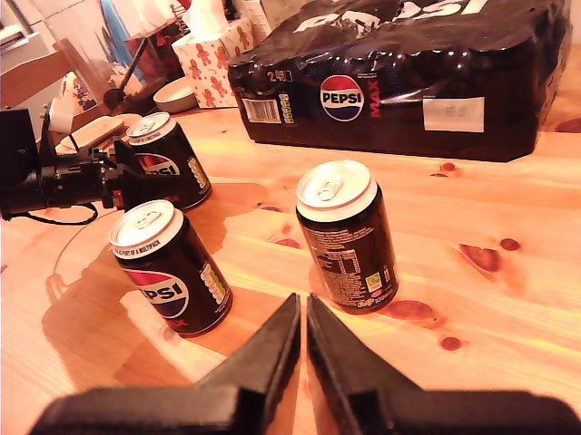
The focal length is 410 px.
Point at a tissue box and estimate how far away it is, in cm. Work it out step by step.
Pixel: (204, 56)
Opposite edges: (211, 35), (233, 106)
Apparent size = sqrt((233 - 211)**2 + (106 - 35)**2) = 74 px
Real size ~ 12.2 cm
Depth = focal length * real size / apparent size = 410 * 12.2 / 74 = 67.6 cm
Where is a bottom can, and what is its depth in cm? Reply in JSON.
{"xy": [158, 248], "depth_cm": 30.7}
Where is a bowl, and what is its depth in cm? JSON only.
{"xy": [174, 99], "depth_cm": 80.2}
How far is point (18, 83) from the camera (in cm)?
79.2
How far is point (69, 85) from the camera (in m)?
1.161
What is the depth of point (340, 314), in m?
0.342
